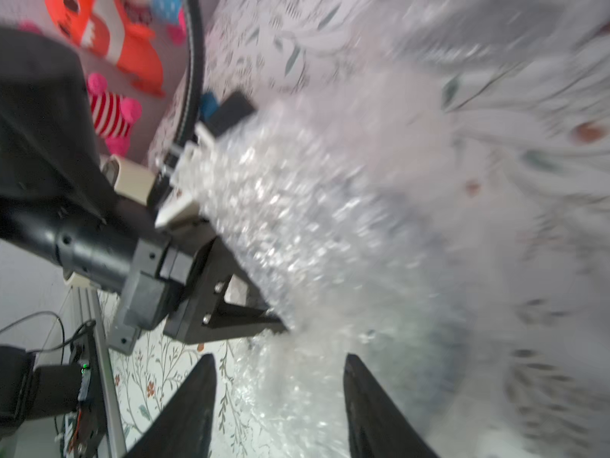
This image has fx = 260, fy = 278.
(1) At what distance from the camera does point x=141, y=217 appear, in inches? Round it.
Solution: About 6 in from the camera.
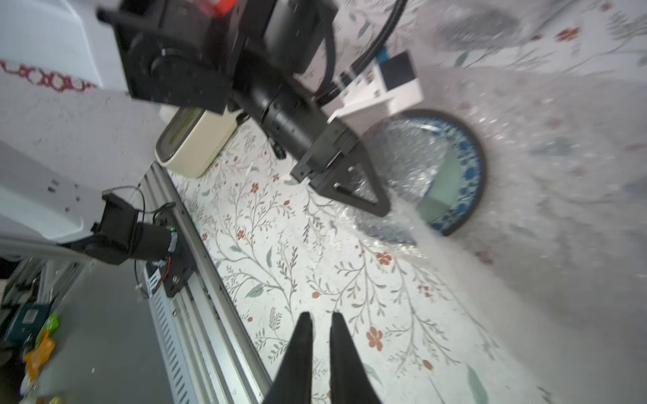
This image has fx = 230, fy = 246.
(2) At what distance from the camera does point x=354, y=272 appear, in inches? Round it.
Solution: About 10 in from the camera.
